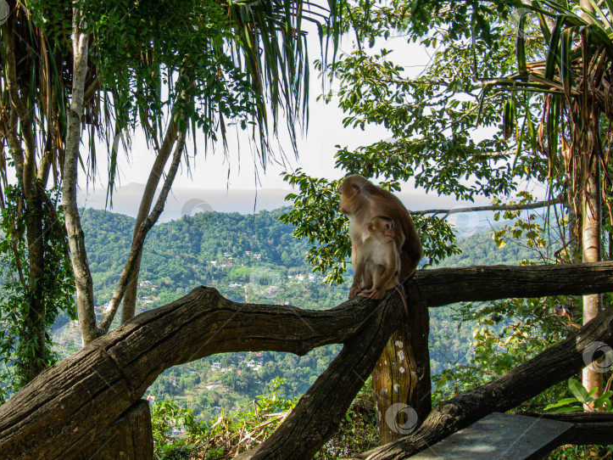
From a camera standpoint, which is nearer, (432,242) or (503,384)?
(503,384)

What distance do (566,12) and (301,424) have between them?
2288 mm

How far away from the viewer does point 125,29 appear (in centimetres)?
177

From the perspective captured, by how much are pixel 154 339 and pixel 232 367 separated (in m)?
4.04

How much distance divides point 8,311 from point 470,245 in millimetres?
4974

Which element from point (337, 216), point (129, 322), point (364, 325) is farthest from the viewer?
point (337, 216)

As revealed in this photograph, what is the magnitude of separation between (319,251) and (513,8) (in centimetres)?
222

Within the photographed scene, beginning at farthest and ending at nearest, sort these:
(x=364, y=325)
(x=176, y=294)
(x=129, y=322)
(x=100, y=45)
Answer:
1. (x=176, y=294)
2. (x=100, y=45)
3. (x=364, y=325)
4. (x=129, y=322)

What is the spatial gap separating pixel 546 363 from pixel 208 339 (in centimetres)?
129

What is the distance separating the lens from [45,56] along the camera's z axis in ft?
8.80

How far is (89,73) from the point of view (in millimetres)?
3193

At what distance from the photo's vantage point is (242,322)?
122 centimetres

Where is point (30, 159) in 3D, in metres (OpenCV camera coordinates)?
(-1.57, -0.40, 2.97)

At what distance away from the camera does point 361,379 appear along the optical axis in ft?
4.74

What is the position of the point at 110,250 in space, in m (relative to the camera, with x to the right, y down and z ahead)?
(-1.81, 0.19, 4.83)

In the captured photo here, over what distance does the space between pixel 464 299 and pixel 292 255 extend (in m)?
3.45

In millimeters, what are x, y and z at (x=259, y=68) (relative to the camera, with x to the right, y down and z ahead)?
(-208, -708, 2277)

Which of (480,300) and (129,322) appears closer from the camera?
(129,322)

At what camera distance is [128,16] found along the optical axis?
70.6 inches

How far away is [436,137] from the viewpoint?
12.7 feet

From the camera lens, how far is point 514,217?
15.2 ft

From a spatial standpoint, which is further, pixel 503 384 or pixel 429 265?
pixel 429 265

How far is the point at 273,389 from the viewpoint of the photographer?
151 inches
